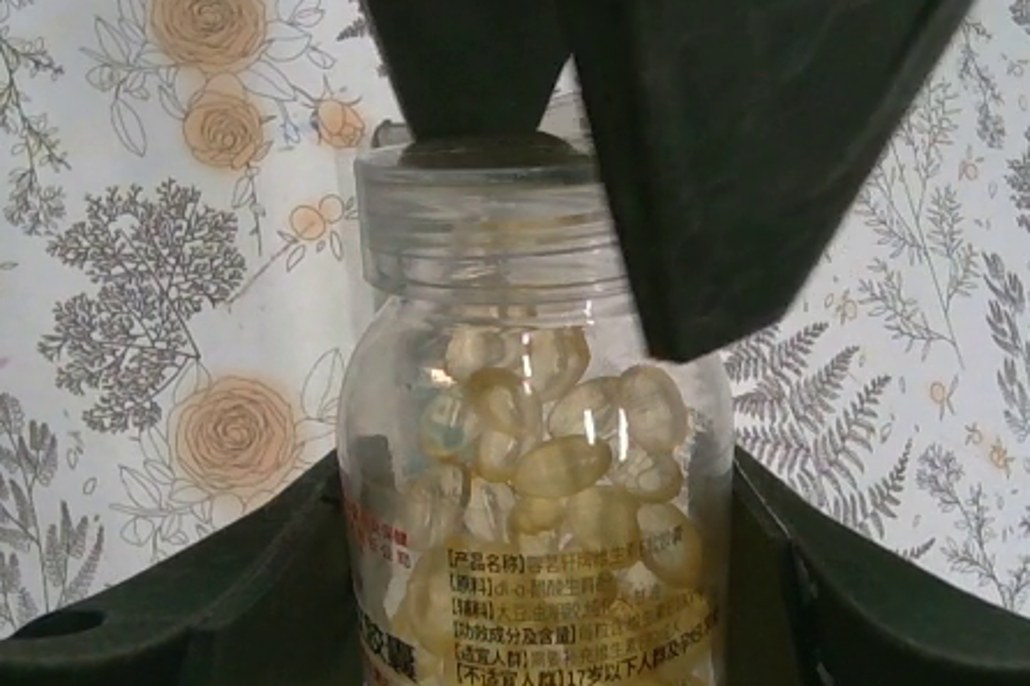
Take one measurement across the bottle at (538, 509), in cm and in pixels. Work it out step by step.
Real size ≈ 4.6 cm
Opposite edges: (347, 509), (728, 509)
Apparent size = 728 - 347 = 381 px
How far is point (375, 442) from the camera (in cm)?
10.4
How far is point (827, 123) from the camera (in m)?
0.068
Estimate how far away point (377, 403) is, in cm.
10.4
